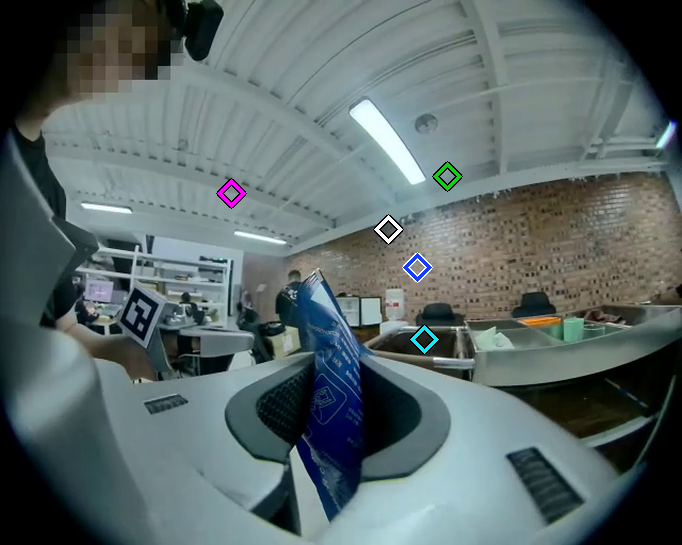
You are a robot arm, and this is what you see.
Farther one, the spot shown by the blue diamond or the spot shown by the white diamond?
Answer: The spot shown by the white diamond
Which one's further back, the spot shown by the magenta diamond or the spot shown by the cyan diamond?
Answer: The spot shown by the magenta diamond
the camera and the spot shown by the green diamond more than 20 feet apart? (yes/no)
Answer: No
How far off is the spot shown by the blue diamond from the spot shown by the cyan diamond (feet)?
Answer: About 7.5 feet
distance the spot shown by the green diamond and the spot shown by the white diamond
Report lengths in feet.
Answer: About 5.2 feet
